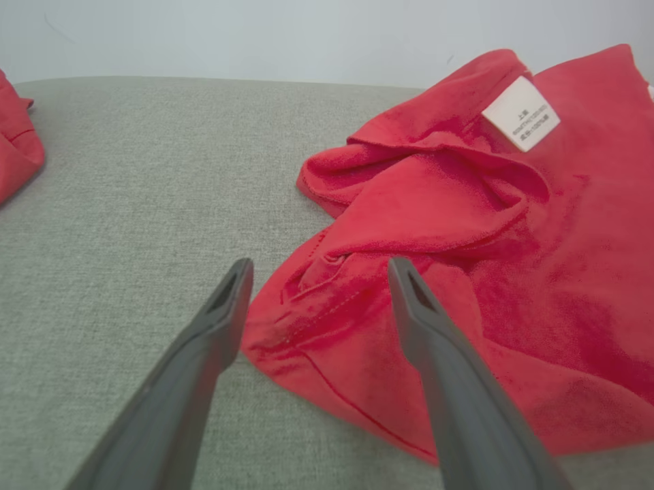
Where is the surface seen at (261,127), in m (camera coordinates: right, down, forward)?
(-0.050, -0.090, 0.254)

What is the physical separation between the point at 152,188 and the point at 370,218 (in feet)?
0.433

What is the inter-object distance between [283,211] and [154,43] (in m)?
0.456

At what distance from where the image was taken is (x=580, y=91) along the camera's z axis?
0.265 m

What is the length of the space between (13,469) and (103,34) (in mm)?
561

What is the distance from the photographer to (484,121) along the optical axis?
17.9 cm

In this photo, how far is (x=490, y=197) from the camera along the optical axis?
0.165m

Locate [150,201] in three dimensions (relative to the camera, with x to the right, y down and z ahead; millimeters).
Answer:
(-100, -24, 183)

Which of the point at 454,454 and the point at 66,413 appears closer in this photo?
the point at 454,454

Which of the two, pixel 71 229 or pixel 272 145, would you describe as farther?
pixel 272 145

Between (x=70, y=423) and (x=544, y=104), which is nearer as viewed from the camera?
(x=70, y=423)

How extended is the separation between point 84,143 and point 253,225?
154mm

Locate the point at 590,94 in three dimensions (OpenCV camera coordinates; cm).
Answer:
(20.9, -12.0, 26.4)

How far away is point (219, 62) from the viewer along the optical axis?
49.8 cm

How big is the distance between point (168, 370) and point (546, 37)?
0.681 meters

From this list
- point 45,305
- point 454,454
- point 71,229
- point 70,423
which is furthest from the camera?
point 71,229

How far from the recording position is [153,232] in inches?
6.61

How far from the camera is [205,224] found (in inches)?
6.89

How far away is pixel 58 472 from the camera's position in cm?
10.1

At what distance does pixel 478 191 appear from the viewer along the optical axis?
165 mm

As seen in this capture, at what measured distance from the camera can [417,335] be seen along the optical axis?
3.21 inches

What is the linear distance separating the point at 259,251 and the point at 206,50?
0.455 metres

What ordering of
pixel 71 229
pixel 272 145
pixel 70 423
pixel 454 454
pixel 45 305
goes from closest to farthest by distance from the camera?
pixel 454 454
pixel 70 423
pixel 45 305
pixel 71 229
pixel 272 145
